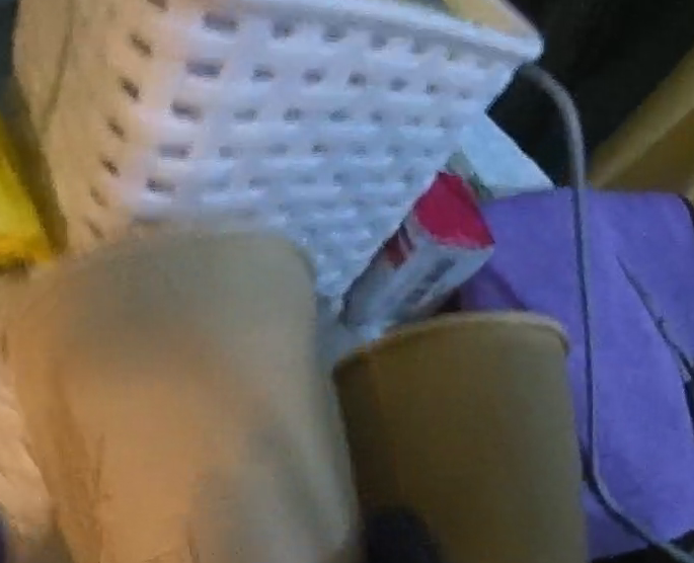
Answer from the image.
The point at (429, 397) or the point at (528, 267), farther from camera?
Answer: My answer is the point at (528, 267).
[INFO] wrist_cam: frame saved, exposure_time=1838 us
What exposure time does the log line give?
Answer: 1838 us
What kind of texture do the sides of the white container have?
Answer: A woven lattice with small holes
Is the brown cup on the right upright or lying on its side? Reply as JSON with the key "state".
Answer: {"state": "upright"}
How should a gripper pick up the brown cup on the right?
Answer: Grip it gently by the sides so that its thin wall doesn't get crushed.
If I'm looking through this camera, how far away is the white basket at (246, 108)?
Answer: Approximately 0.109 metres.
